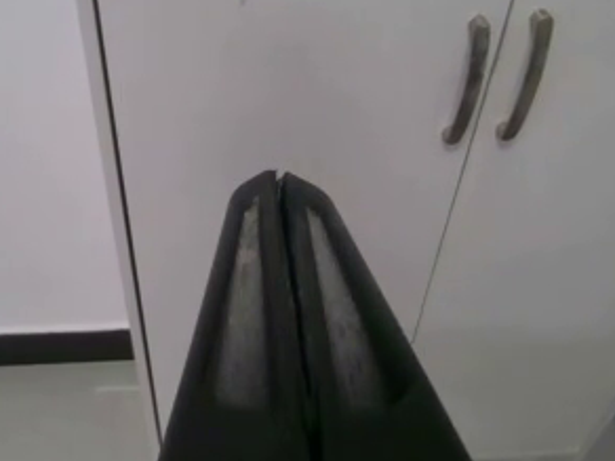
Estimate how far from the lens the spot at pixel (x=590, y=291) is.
The spot at pixel (x=590, y=291) is at a depth of 60.8 cm.
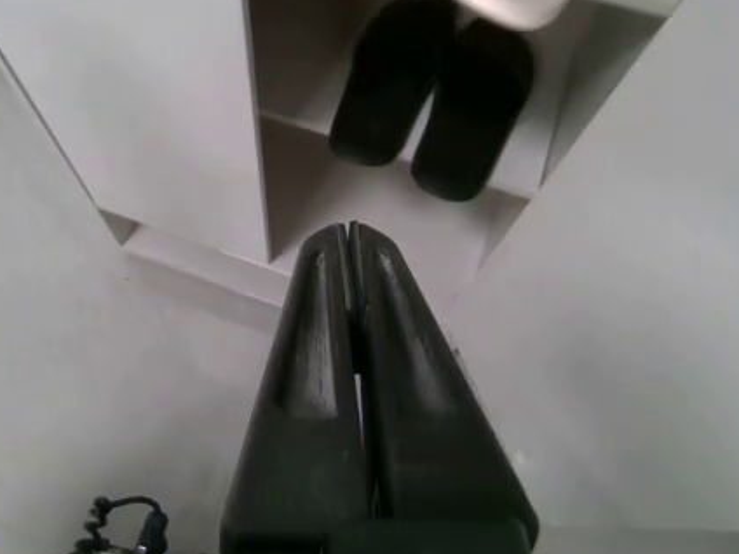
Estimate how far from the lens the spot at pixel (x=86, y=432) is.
The spot at pixel (x=86, y=432) is at a depth of 77.7 cm.
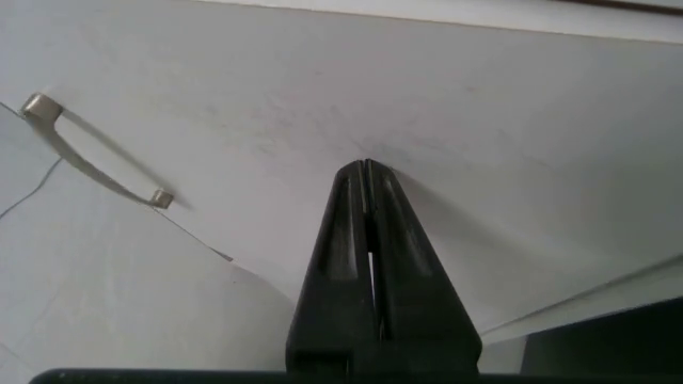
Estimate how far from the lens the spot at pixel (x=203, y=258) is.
The spot at pixel (x=203, y=258) is at a depth of 90.5 cm.
